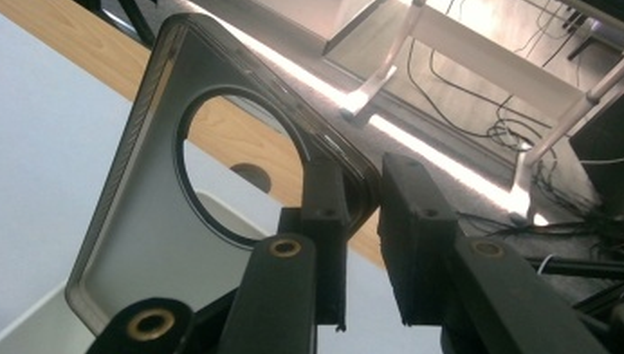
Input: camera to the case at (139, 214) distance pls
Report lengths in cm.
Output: I'd say 15.7 centimetres.
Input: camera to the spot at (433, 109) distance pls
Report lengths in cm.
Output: I'd say 175.6 centimetres.
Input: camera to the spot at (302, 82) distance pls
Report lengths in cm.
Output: I'd say 159.0 centimetres.
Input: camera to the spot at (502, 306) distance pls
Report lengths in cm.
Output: I'd say 5.5 centimetres.
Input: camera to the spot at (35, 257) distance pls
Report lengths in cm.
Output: I'd say 29.5 centimetres.
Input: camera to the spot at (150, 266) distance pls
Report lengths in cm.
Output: I'd say 16.7 centimetres.
